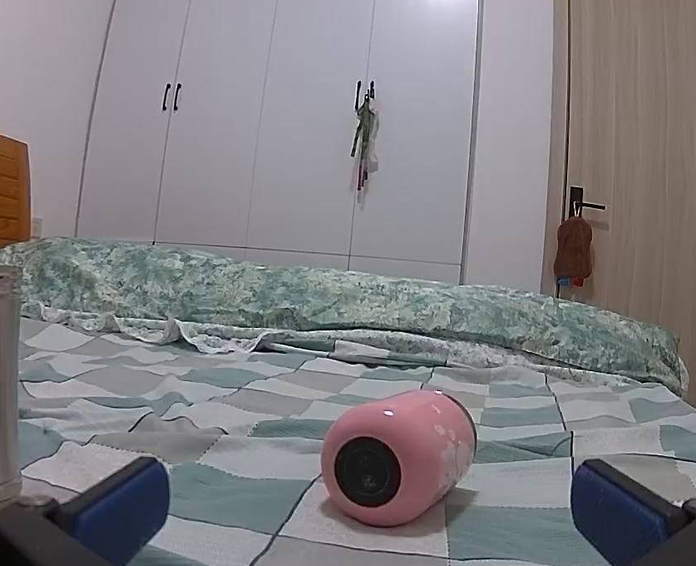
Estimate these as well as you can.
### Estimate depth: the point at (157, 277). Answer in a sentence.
The distance between the camera and the point at (157, 277) comes out to 1.41 m.

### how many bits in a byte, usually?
Eight bits

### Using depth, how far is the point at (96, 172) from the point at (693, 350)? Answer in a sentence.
The estimated distance from the point at (693, 350) to the point at (96, 172) is 2.69 m.

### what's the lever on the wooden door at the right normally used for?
It's used to unlatch and open the door.

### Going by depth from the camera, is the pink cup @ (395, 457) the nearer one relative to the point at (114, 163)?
Yes

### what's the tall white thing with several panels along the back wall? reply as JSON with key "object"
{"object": "wardrobe"}

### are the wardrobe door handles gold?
No, they're black.

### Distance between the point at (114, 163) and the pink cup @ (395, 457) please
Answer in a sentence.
As the crow flies, the point at (114, 163) to the pink cup @ (395, 457) is 2.62 m.

